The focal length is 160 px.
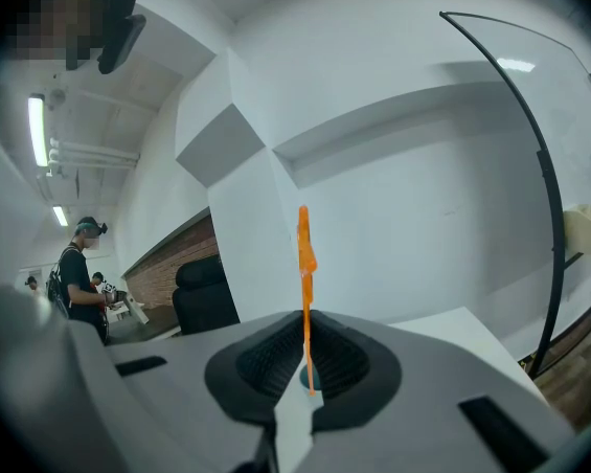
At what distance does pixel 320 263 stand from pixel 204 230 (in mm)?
879

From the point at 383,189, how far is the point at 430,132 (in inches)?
12.89

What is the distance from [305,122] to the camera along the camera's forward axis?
1.661 ft

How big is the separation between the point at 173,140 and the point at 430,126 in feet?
5.764

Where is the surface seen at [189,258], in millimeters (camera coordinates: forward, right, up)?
(1218, -903, -193)

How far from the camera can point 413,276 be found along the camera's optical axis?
1.720 feet

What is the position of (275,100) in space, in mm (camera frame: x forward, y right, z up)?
(548, -94, 576)

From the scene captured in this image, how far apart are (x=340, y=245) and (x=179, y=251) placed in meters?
1.426

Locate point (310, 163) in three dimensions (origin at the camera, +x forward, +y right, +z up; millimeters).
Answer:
(672, 63, 329)

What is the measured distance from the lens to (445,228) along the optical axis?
45.6 cm

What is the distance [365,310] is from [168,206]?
4.927 ft

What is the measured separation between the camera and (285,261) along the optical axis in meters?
0.561

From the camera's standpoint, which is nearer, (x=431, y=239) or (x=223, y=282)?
(x=431, y=239)

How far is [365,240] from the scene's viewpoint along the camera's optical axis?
1.968 feet

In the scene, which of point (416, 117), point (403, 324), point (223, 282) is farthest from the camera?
point (223, 282)

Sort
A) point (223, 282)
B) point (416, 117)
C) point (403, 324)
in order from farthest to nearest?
point (223, 282) > point (416, 117) > point (403, 324)

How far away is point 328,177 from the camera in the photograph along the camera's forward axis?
641mm

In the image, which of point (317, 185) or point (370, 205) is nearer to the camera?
point (370, 205)

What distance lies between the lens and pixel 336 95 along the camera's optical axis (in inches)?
17.59

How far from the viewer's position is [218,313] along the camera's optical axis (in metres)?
0.814

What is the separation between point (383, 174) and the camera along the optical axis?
54.4cm

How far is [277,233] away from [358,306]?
0.470m
